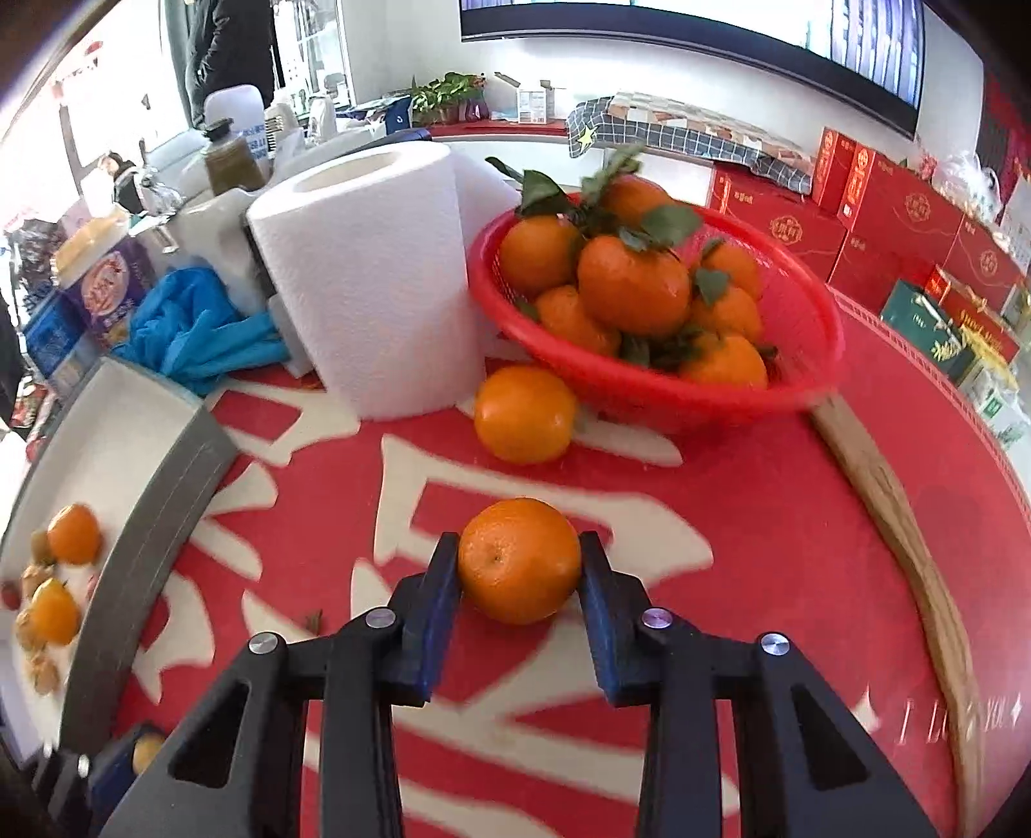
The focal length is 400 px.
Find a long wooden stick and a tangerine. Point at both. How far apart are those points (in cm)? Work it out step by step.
Long wooden stick: at (836, 423), depth ≈ 14.5 cm
Tangerine: at (520, 548), depth ≈ 9.7 cm
Difference across the image ≈ 15.4 cm
Depth difference = 14.5 − 9.7 = 4.8 cm
Straight-line distance = √(difference across the image² + depth difference²) = √(15.4² + 4.8²) = 16.1 cm
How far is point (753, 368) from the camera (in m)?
0.13
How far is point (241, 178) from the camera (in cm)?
13.7
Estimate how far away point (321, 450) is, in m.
0.16
